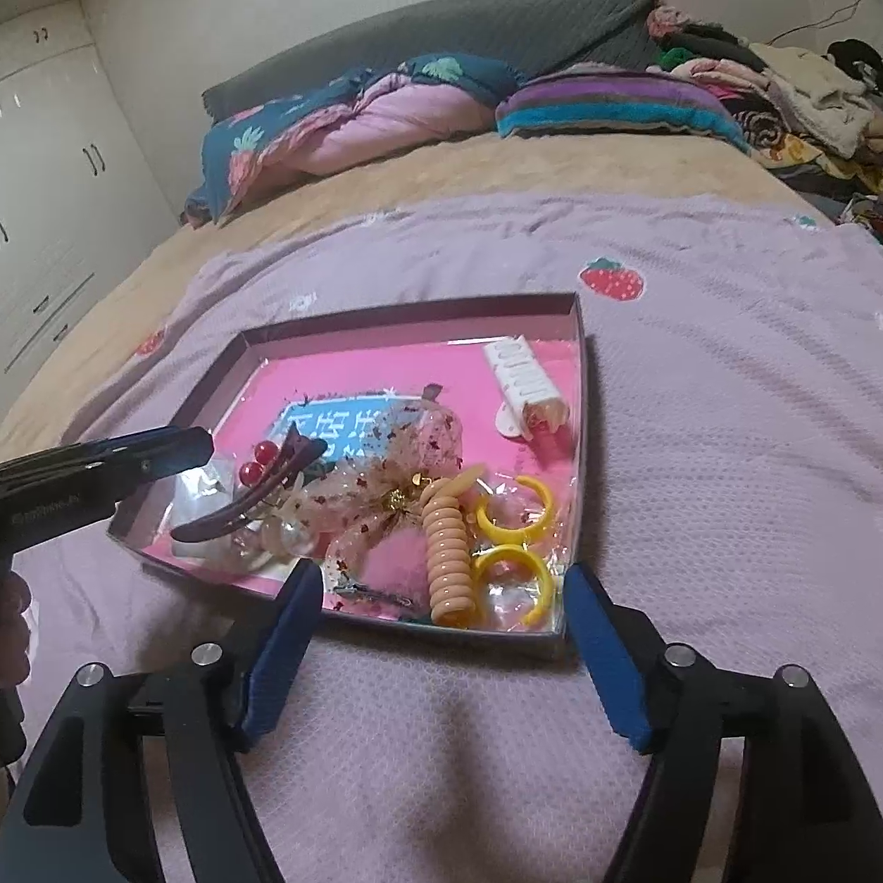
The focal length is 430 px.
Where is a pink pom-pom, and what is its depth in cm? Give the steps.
Pixel: (393, 567)
Edge pixels: (392, 593), (416, 527)
Size in pixels = √((416 − 392)² + (593 − 527)²) = 70 px
Physical size ≈ 3.1 cm
Depth = focal length × physical size ÷ size in pixels = 430 × 3.1 ÷ 70 = 19.0 cm
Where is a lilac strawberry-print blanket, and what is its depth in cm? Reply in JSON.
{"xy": [792, 401], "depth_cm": 20.3}
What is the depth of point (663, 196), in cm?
44.8
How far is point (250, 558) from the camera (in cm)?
23.7
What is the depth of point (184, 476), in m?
0.245
